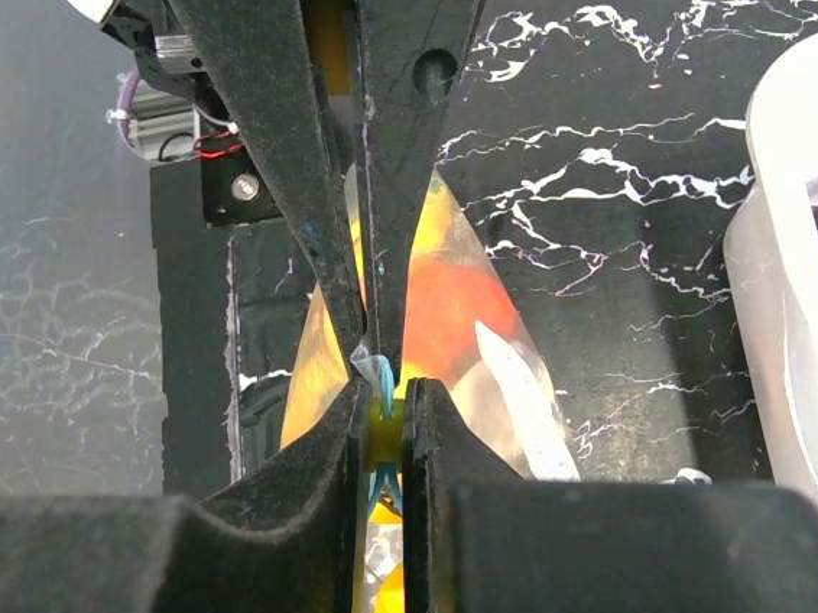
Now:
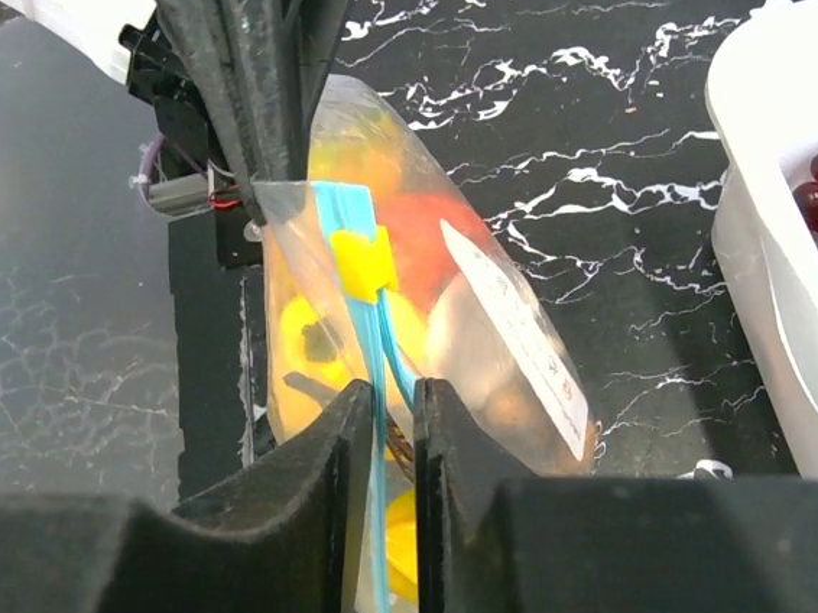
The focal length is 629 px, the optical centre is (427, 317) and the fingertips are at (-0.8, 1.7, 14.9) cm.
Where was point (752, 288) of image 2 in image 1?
[757, 298]
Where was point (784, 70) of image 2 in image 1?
out of view
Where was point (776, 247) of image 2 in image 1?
[787, 279]
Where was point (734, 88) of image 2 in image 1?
[777, 119]
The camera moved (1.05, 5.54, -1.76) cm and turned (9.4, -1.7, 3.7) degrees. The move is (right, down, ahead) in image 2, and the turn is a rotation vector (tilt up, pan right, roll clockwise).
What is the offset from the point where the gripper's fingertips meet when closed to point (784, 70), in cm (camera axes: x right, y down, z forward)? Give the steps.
Same point in image 1: out of view, so can't triangulate
Estimated depth: about 29.5 cm
Right of the camera: about 17.0 cm
Down from the camera: about -11.7 cm
From the fingertips = (right, down, depth) - fingertips = (17.0, -11.7, 29.5) - (-0.8, 1.7, 14.9) = (17.8, -13.4, 14.6) cm
Between the fingers? no
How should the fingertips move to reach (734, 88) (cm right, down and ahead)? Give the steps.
Same point in image 1: (777, 119)
Lens distortion: small
With the camera's turn undone = (777, 119) rotated by (-9.4, 1.7, -3.7) degrees = (777, 204)
Disparity in y = 204 - 88 = 116 px
Pixels from centre = 204 - 317 = -113 px
Depth = (focal length * move down - pixels from centre * move ahead) / disparity = (629 * 5.54 - (-113) * (-1.76)) / 116 = (3484.66 - 198.88) / 116 = 3285.78 / 116 = 28.3 cm
Right of the camera: about 14.0 cm
Down from the camera: about -10.4 cm
From the fingertips = (right, down, depth) - fingertips = (14.0, -10.4, 28.3) - (-0.8, 1.7, 14.9) = (14.8, -12.1, 13.4) cm
Between the fingers? no
